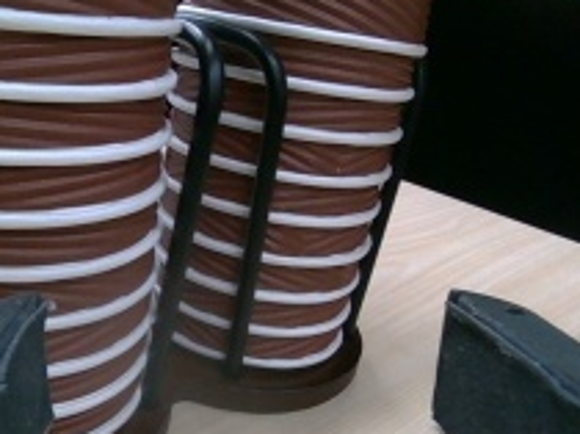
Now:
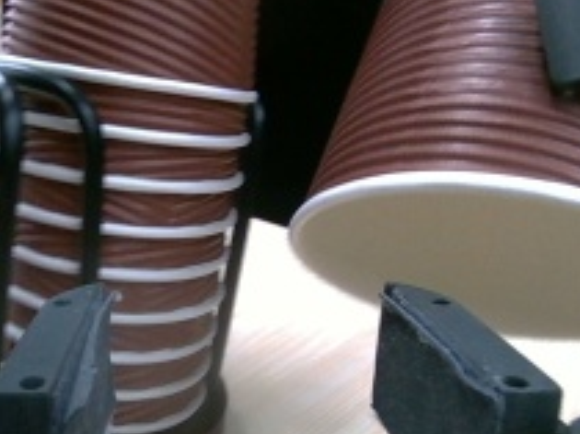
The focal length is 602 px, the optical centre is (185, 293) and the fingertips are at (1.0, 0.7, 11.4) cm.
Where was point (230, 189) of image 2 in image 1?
[392, 142]
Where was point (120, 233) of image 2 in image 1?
[289, 180]
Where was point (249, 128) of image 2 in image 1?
[414, 84]
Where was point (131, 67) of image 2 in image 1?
[314, 20]
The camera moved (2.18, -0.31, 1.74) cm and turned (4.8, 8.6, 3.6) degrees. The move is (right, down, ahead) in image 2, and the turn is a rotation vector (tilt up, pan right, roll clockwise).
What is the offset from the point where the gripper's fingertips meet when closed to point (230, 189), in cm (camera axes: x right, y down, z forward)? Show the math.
In image 1: (392, 142)
Lens distortion: small
Without the rotation = (392, 142) rotated by (-4.8, -8.6, -3.6) degrees = (285, 190)
Parallax in x = 285 - 230 = 55 px
Pixels from centre = 285 - 185 = 100 px
Depth = (focal length * move right - pixels from centre * move ahead) / parallax = (602 * 2.18 - 100 * 1.74) / 55 = (1312.36 - 174) / 55 = 1138.36 / 55 = 20.7 cm
Right of the camera = (x - centre x) * depth / focal length = (230 - 185) * 20.7 / 602 = 1.5 cm
Down from the camera = (y - centre y) * depth / focal length = (189 - 293) * 20.7 / 602 = -3.6 cm
From the fingertips = (right, down, depth) - fingertips = (1.5, -3.6, 20.7) - (1.0, 0.7, 11.4) = (0.5, -4.3, 9.3) cm
Would the fingertips close on that exact spot? no
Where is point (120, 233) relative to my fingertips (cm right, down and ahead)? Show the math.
In image 1: (289, 180)
Lens distortion: small
Without the rotation = (289, 180) rotated by (-4.8, -8.6, -3.6) degrees = (191, 229)
Parallax in x = 191 - 120 = 71 px
Pixels from centre = 191 - 185 = 6 px
Depth = (focal length * move right - pixels from centre * move ahead) / parallax = (602 * 2.18 - 6 * 1.74) / 71 = (1312.36 - 10.44) / 71 = 1301.92 / 71 = 18.3 cm
Right of the camera = (x - centre x) * depth / focal length = (120 - 185) * 18.3 / 602 = -2.0 cm
Down from the camera = (y - centre y) * depth / focal length = (233 - 293) * 18.3 / 602 = -1.8 cm
From the fingertips = (right, down, depth) - fingertips = (-2.0, -1.8, 18.3) - (1.0, 0.7, 11.4) = (-3.0, -2.5, 6.9) cm
Would the fingertips close on that exact spot? no
